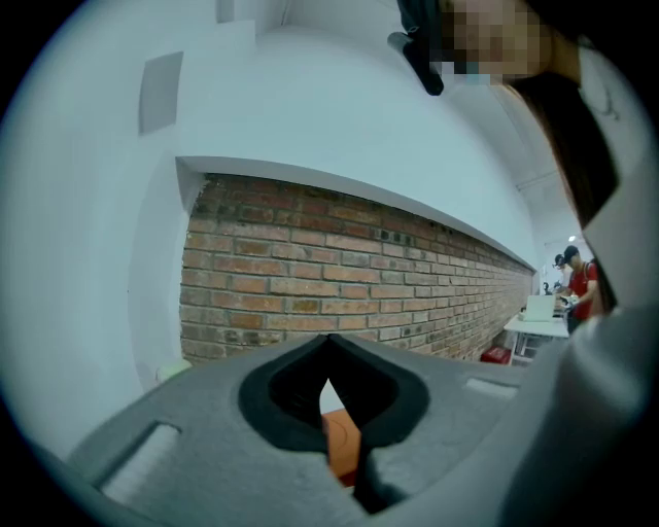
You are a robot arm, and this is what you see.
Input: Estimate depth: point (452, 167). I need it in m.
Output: I'd say 0.643 metres.
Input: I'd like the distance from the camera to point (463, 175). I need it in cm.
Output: I'd estimate 68.1 centimetres.
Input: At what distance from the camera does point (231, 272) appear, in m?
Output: Approximately 0.444 metres.
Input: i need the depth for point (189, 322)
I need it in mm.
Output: Looks like 384 millimetres.
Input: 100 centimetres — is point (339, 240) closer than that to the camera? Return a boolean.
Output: True
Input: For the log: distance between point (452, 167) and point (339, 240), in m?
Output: About 0.778 metres.
